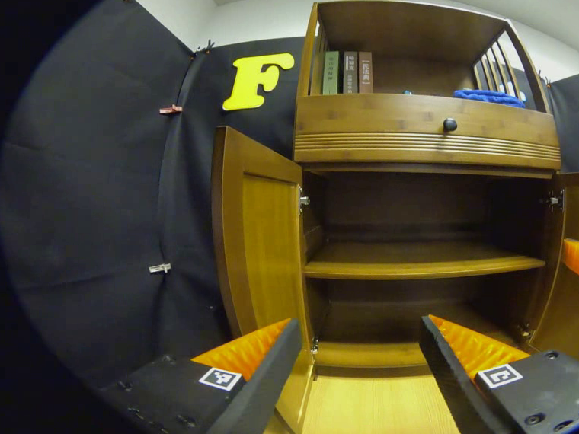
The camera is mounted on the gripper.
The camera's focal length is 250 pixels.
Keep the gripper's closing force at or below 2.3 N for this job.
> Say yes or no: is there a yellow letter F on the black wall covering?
Yes, there is.
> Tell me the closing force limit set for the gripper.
The gripper's closing force limit is 2.3 N.
> How far from the spot at (439,219) is the shoe cabinet at (423,134)?
43.9 centimetres
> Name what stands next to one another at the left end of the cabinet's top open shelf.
Three books standing side by side.
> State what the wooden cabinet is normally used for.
It is normally used for storing things behind its doors and on its shelves.
> I'd like the distance from the camera to the shoe cabinet at (423,134).
35.7 centimetres
